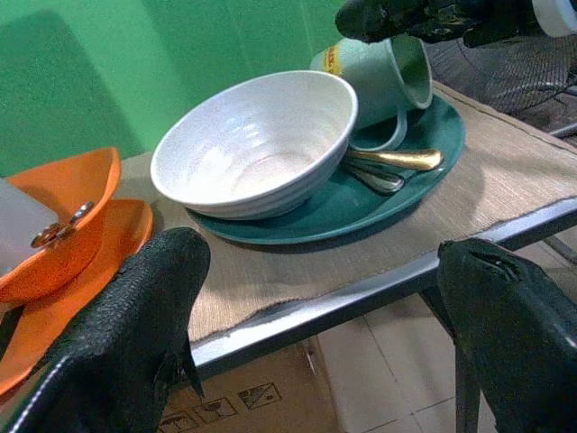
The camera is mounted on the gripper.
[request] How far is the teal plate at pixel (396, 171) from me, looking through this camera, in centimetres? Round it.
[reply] 26 cm
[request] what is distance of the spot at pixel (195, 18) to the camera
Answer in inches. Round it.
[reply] 15 in
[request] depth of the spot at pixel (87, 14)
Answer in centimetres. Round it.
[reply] 37 cm
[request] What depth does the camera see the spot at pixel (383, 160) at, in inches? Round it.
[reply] 10 in
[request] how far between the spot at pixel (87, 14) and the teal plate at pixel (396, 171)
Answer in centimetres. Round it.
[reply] 35 cm
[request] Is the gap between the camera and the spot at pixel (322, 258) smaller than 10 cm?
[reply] no
